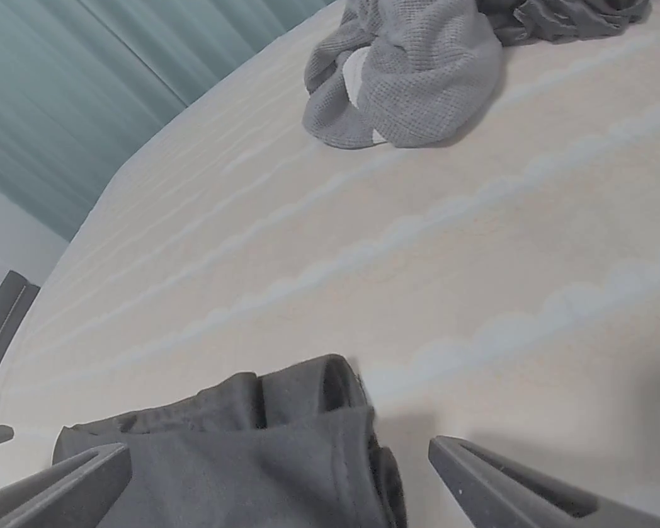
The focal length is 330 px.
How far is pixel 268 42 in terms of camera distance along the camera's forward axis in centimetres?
121.7

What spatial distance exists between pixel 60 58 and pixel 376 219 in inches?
73.01

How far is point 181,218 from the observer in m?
0.386

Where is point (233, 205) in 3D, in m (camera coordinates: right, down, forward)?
(-0.097, -0.061, 0.322)

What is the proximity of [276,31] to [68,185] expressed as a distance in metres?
1.609

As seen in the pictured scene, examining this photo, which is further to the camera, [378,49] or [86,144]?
[86,144]

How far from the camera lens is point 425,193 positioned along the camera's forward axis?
19.3 centimetres

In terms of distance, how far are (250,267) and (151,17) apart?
149.8cm

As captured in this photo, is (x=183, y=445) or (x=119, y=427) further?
(x=119, y=427)

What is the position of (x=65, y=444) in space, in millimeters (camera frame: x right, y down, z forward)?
(-227, 158, 201)

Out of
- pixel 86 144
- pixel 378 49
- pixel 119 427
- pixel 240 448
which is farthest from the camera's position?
pixel 86 144

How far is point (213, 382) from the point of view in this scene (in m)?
0.188

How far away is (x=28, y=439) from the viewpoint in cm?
28.7

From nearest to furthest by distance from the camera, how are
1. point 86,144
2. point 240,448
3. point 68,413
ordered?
point 240,448
point 68,413
point 86,144

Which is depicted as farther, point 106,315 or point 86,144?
point 86,144

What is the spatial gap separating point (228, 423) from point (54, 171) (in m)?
2.300

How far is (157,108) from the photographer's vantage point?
1.385 metres

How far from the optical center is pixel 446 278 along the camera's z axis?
15.3 centimetres

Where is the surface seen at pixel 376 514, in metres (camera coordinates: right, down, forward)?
(0.019, 0.084, 0.094)

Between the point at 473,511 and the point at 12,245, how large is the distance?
109.02 inches

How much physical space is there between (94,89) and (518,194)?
185.5 cm

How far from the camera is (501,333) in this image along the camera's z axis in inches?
4.93

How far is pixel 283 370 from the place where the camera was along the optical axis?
0.155m
